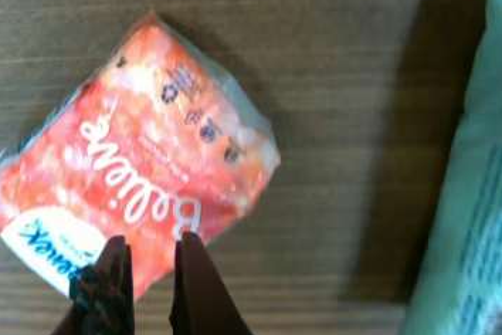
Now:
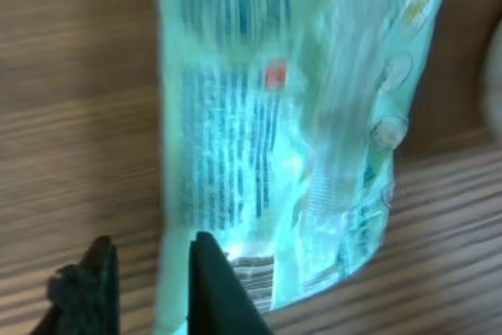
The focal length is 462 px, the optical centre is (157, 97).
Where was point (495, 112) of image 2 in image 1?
out of view
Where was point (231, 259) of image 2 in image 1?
[494, 311]
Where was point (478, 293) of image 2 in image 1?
out of view
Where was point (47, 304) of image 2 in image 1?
[300, 302]
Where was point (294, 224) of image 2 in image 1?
out of view
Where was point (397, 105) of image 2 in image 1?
out of view
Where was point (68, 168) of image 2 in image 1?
[348, 201]
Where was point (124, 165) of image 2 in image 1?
[391, 207]
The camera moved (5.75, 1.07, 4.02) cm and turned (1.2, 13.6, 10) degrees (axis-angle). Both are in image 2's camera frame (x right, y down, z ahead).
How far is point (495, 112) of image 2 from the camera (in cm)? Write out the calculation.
Same point in image 1: out of view, so can't triangulate
Depth by eye: about 15.8 cm
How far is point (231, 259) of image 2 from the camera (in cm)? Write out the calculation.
Same point in image 1: (494, 311)
Lens distortion: too large to triangulate
Depth by eye: about 11.6 cm
